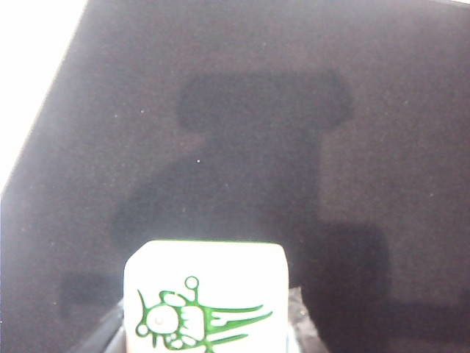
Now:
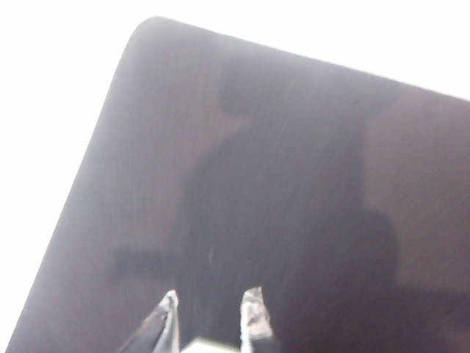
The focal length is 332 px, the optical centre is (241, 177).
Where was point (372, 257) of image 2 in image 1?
[358, 151]
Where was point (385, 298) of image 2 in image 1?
[371, 189]
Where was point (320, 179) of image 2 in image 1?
[306, 83]
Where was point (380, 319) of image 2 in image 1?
[367, 209]
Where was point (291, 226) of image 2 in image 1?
[279, 130]
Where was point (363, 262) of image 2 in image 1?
[349, 158]
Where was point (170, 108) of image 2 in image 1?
[152, 24]
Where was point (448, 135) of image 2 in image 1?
[424, 35]
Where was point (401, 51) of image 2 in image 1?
out of view
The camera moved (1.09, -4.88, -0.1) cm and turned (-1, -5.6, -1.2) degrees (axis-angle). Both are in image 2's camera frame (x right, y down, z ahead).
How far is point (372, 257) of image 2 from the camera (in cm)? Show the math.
Same point in image 1: (358, 151)
Lens distortion: small
Corrected for the turn = (358, 151) rotated by (1, 5.6, 1.2) degrees = (397, 147)
Disparity in y = 147 - 257 = -110 px
Pixels from centre = 147 - 177 = -30 px
Depth = (focal length · move down - pixels from centre · move ahead) / disparity = (332 · (-4.88) - (-30) · (-0.1)) / (-110) = (-1620.16 - 3) / (-110) = -1623.16 / (-110) = 14.8 cm
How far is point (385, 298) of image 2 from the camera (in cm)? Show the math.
Same point in image 1: (371, 189)
Lens distortion: small
Corrected for the turn = (371, 189) rotated by (1, 5.6, 1.2) degrees = (410, 187)
Disparity in y = 187 - 298 = -111 px
Pixels from centre = 187 - 177 = 10 px
Depth = (focal length · move down - pixels from centre · move ahead) / disparity = (332 · (-4.88) - 10 · (-0.1)) / (-111) = (-1620.16 - (-1)) / (-111) = -1619.16 / (-111) = 14.6 cm
